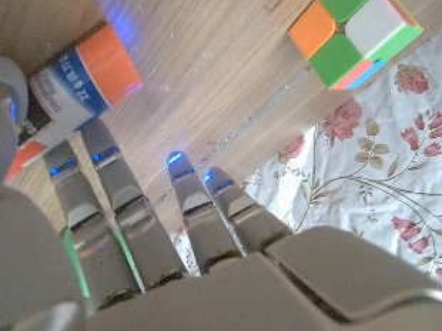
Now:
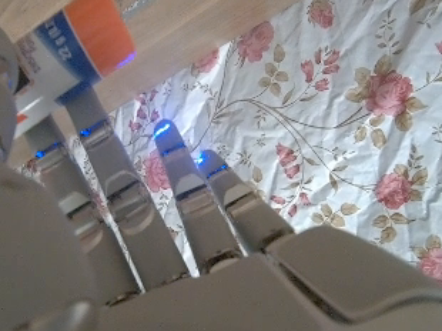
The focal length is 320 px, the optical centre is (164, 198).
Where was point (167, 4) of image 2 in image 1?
[253, 128]
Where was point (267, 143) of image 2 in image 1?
[380, 218]
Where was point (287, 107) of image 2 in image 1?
[395, 179]
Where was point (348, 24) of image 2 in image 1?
out of view
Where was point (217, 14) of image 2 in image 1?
[300, 115]
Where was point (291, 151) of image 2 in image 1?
[412, 224]
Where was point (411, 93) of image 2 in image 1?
out of view
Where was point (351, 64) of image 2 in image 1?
out of view
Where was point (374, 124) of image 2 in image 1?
out of view
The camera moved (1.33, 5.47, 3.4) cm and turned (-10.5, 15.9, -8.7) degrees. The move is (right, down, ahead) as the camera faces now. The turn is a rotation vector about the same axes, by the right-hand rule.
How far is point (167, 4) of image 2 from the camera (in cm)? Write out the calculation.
In image 1: (253, 128)
Lens distortion: small, but non-square pixels can throw off triangulation
Depth ≈ 34.3 cm
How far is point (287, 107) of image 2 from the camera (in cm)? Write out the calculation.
In image 1: (395, 179)
Lens distortion: small, but non-square pixels can throw off triangulation
Depth ≈ 50.8 cm
